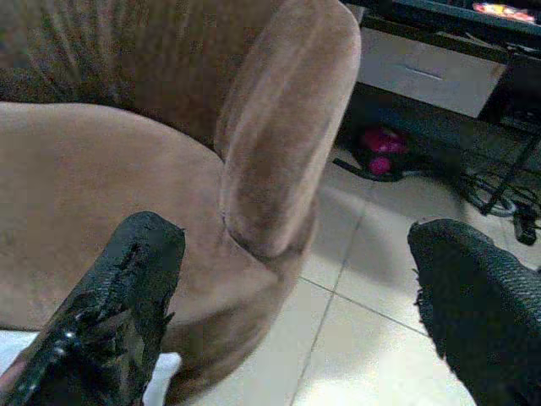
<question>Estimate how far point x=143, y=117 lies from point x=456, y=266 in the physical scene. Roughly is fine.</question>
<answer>0.81 m</answer>
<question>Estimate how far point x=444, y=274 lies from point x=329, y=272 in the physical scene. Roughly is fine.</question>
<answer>0.98 m</answer>
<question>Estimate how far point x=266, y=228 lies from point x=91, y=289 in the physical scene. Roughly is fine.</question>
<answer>0.39 m</answer>
